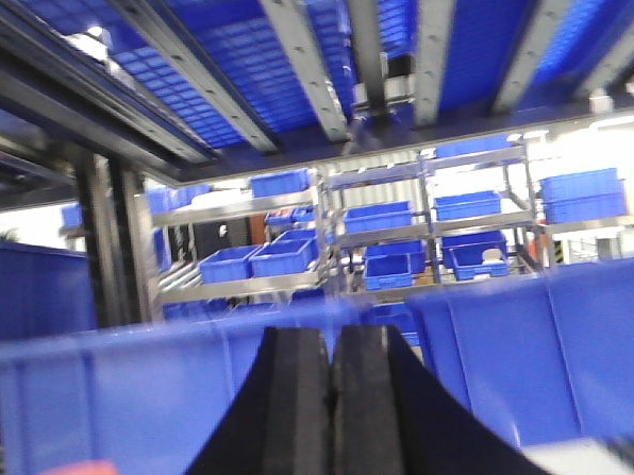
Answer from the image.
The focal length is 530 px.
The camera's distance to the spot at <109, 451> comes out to 18.7 inches.
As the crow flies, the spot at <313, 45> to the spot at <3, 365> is 18.9 inches.
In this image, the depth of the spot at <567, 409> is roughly 20.8 inches.
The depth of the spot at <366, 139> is 36.9 inches.
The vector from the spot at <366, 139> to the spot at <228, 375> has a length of 23.0 inches.
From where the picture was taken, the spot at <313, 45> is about 25.8 inches away.
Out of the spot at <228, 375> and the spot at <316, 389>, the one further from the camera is the spot at <228, 375>.
